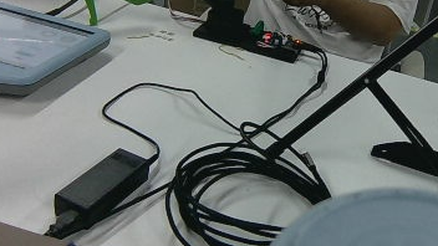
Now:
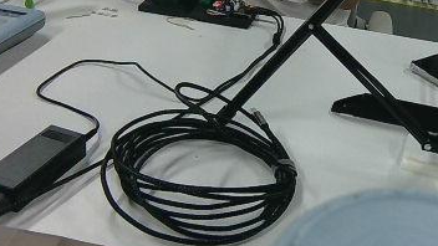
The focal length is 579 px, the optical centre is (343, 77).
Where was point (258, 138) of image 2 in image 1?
[305, 178]
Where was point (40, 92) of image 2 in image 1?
[105, 112]
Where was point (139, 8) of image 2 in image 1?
[194, 33]
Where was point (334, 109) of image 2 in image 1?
[373, 154]
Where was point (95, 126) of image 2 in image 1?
[156, 151]
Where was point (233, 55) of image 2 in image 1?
[280, 89]
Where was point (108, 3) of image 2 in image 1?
[165, 25]
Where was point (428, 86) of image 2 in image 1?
out of view
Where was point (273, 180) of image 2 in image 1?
hidden
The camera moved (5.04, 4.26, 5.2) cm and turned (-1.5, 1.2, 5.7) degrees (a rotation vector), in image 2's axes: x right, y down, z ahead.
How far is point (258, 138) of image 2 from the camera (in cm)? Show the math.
Match in image 1: (305, 178)
Lens distortion: small
Without the rotation = (305, 178) rotated by (1.5, -1.2, -5.7) degrees = (302, 166)
Disparity in x = 302 - 258 = 44 px
Pixels from centre = 302 - 343 = -41 px
Depth = (focal length · move right - pixels from centre · move ahead) / disparity = (579 · 5.04 - (-41) · 5.2) / 44 = (2918.16 - (-213.2)) / 44 = 3131.36 / 44 = 71.2 cm
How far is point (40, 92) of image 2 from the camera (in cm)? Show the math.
Match in image 1: (105, 112)
Lens distortion: small
Without the rotation = (105, 112) rotated by (1.5, -1.2, -5.7) degrees = (95, 121)
Disparity in x = 95 - 40 = 55 px
Pixels from centre = 95 - 343 = -248 px
Depth = (focal length · move right - pixels from centre · move ahead) / disparity = (579 · 5.04 - (-248) · 5.2) / 55 = (2918.16 - (-1289.6)) / 55 = 4207.76 / 55 = 76.5 cm
